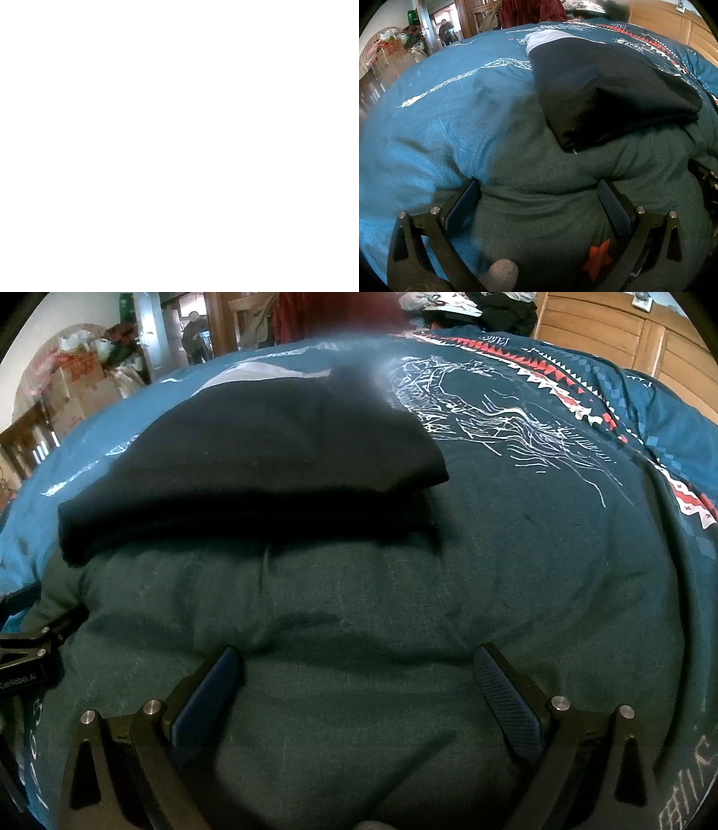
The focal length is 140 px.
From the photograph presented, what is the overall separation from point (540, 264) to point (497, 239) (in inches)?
1.29

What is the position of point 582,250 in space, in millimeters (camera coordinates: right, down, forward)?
(30, 69, 67)

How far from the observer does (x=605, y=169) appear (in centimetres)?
9.5

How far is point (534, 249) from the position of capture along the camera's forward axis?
0.070m

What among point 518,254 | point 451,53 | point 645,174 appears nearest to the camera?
point 518,254

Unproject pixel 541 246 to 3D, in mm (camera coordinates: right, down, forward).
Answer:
(3, 65, 71)

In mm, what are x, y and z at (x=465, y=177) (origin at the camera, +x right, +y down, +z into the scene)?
(-59, 27, 101)

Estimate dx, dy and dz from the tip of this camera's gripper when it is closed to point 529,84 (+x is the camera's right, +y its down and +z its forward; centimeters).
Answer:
(-0.9, -10.9, 2.7)

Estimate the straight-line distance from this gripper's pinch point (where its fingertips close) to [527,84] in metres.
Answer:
0.113

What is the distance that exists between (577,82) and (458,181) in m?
0.132

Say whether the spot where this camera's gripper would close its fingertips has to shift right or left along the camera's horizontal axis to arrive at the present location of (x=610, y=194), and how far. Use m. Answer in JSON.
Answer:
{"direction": "right", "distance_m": 0.048}

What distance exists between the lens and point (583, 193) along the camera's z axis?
0.315 ft

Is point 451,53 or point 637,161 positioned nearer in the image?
point 637,161

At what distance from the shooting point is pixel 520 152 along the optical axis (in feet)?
0.351

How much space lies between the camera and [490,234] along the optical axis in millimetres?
76

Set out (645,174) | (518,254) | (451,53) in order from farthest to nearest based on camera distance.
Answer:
(451,53) > (645,174) > (518,254)

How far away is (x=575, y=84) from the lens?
10.8 cm

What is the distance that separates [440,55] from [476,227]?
0.595m

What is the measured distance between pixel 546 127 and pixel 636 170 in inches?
3.48

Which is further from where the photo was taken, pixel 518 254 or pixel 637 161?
pixel 637 161

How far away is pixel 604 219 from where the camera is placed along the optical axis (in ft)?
0.257

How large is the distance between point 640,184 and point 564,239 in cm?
7.7

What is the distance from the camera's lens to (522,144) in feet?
0.361

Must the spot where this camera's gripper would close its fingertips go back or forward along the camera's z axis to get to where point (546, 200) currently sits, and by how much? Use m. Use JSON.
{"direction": "back", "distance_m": 0.039}

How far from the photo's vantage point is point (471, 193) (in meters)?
0.085
